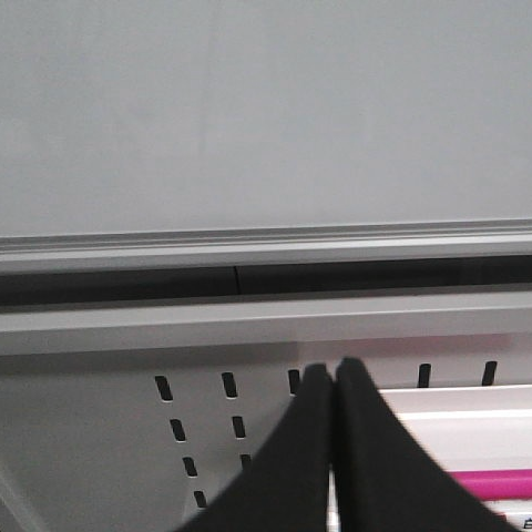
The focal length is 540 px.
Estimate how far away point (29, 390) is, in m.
0.334
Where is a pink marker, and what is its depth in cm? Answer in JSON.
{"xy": [510, 483], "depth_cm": 29.8}
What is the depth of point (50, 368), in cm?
32.3
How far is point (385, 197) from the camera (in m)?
0.281
